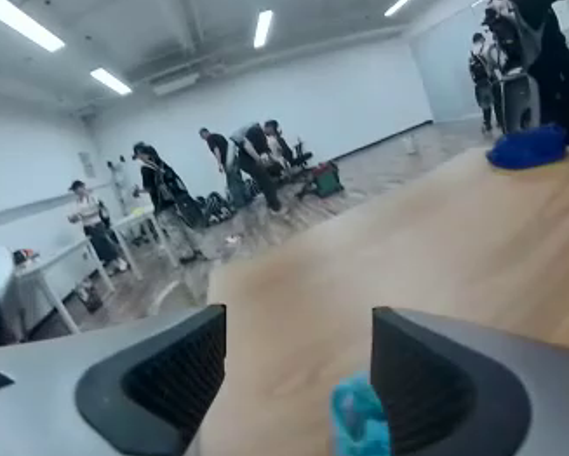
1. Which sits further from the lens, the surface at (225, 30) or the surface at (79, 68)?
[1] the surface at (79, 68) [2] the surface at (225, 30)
2
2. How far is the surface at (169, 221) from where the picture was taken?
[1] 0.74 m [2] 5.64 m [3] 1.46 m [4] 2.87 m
4
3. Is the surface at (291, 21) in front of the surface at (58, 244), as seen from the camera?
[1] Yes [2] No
2
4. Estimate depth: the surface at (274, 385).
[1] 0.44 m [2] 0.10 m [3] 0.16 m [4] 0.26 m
4
